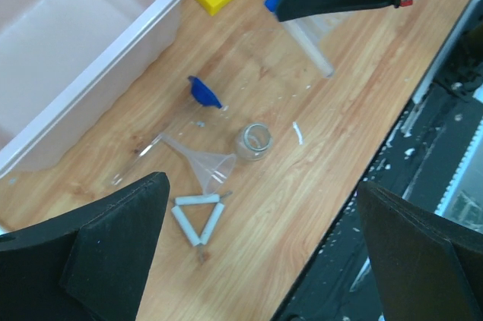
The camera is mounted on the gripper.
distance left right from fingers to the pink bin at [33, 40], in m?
Probably 0.300m left.
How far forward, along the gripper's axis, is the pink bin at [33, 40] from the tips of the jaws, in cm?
28.2cm or so.
